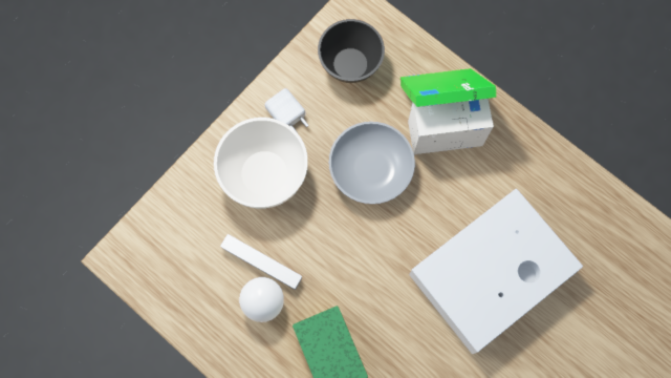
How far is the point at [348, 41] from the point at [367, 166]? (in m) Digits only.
0.185
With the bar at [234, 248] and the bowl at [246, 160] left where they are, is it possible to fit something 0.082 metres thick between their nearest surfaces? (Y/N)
N
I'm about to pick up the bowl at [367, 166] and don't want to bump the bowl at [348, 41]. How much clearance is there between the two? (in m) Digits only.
0.056
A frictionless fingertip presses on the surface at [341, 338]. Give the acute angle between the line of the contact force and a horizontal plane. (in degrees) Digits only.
90
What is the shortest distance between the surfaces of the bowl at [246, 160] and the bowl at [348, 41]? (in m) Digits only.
0.095
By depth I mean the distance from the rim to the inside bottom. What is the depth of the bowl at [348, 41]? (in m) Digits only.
0.048
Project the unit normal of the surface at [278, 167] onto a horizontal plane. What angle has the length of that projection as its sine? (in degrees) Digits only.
0
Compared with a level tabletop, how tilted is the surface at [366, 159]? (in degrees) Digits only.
0
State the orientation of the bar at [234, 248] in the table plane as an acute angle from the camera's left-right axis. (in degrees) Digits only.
30
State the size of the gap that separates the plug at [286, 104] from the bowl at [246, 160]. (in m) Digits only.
0.017
